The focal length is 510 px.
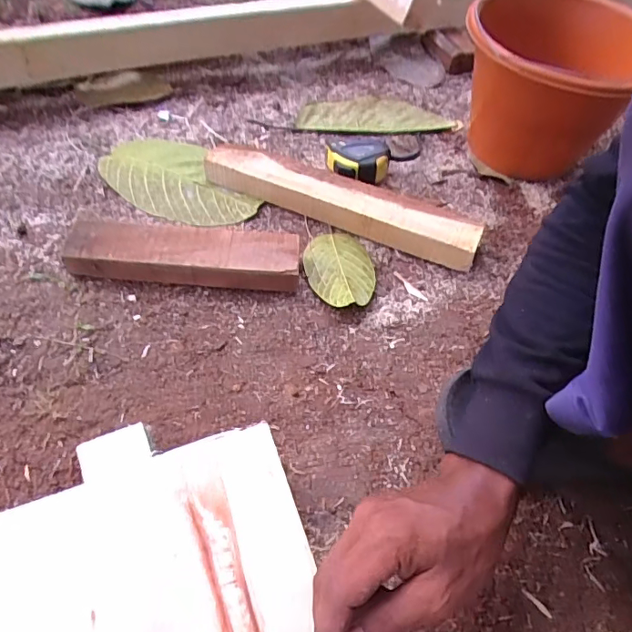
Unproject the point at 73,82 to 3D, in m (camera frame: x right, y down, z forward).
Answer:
(-0.365, -0.351, 0.761)

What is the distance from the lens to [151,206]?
0.63 m

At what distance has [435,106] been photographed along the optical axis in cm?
84.6

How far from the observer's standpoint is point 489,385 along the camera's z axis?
35.0 cm

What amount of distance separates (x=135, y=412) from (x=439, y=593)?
31.2 cm

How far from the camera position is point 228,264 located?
54.1 centimetres

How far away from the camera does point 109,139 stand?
2.319 feet

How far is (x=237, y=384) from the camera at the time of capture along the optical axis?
1.638 ft

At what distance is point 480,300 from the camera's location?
0.58 m

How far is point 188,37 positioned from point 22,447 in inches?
29.89

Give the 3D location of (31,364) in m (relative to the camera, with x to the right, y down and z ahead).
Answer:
(-0.278, 0.048, 0.494)

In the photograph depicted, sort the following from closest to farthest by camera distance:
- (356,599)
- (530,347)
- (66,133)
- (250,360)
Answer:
1. (356,599)
2. (530,347)
3. (250,360)
4. (66,133)

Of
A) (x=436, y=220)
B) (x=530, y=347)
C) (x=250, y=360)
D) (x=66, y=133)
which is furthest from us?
(x=66, y=133)

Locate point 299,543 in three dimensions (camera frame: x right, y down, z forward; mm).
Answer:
(-12, 162, 361)

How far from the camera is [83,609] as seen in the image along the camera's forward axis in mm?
338

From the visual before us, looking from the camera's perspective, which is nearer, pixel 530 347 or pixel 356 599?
pixel 356 599

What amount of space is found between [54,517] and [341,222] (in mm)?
429

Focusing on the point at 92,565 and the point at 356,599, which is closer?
the point at 356,599

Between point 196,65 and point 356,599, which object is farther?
point 196,65

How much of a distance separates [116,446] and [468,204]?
52.7cm

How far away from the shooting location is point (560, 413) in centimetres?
32.4

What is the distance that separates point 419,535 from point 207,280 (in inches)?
14.19

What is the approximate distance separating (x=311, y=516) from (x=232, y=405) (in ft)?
0.42
